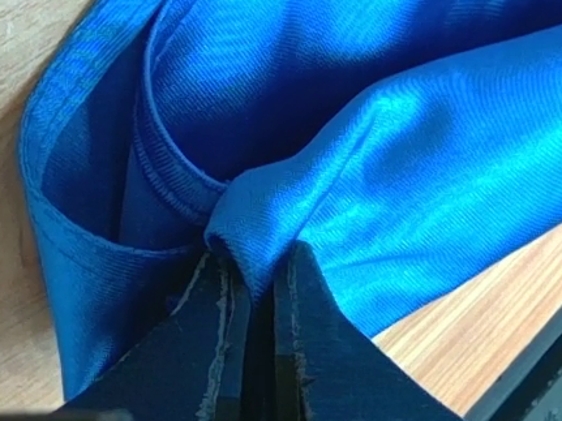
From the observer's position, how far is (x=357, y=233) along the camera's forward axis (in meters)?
0.157

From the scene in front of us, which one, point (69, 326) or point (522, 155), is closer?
point (69, 326)

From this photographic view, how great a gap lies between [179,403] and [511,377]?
0.256 metres

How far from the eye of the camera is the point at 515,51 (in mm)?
178

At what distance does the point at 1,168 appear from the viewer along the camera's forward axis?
12.6 centimetres

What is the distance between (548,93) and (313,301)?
88 mm

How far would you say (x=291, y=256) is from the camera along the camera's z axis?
132 mm

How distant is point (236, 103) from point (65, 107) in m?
0.037

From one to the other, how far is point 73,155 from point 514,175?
90 mm

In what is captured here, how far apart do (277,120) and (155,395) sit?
3.50 inches

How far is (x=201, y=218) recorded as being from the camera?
141 mm

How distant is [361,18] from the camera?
0.547ft

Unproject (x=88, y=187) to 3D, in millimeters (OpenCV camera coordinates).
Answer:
(-31, -4, 136)

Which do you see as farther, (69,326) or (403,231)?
(403,231)

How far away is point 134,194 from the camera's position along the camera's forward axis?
0.139 metres

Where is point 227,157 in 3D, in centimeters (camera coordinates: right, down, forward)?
(-1.0, -1.0, 15.7)

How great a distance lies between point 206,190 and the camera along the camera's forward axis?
0.458 feet

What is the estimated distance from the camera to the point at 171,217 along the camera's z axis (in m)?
0.140

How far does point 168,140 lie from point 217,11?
0.95 inches

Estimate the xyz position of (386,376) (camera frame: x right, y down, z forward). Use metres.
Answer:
(0.011, 0.017, 0.089)

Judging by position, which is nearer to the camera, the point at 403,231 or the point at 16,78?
the point at 16,78
